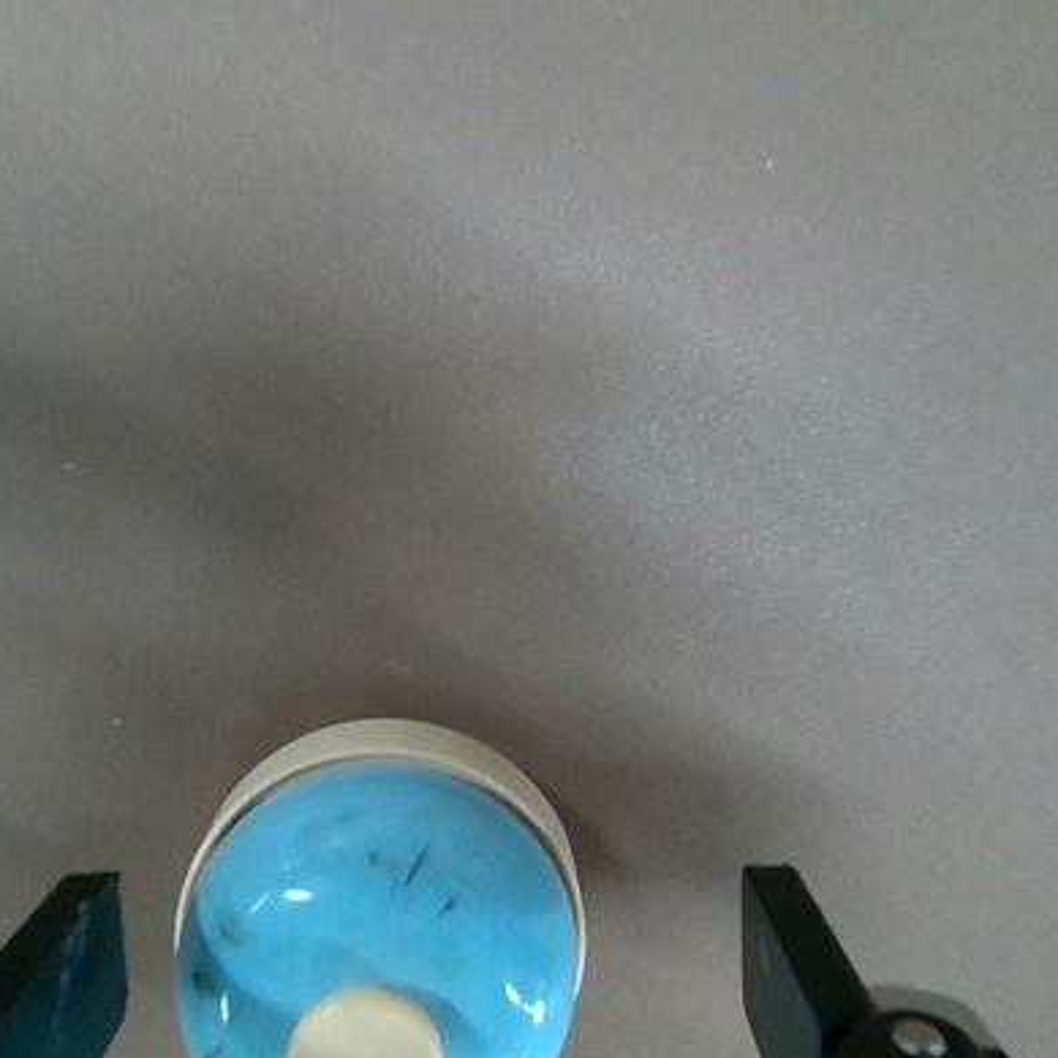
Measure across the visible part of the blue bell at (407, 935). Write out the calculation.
Real size: about 5.8 cm
Edge pixels: (175, 935), (586, 935)
Apparent size = 586 - 175 = 411 px
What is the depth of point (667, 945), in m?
0.175
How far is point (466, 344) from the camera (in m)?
0.164
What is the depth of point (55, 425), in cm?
16.3
